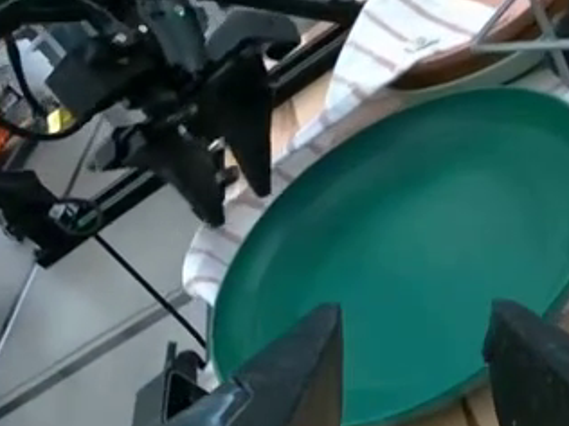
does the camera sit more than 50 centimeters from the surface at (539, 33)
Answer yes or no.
no

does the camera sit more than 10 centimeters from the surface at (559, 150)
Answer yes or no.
yes

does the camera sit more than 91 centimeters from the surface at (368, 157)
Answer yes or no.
no

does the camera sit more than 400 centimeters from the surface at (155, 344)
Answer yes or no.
no

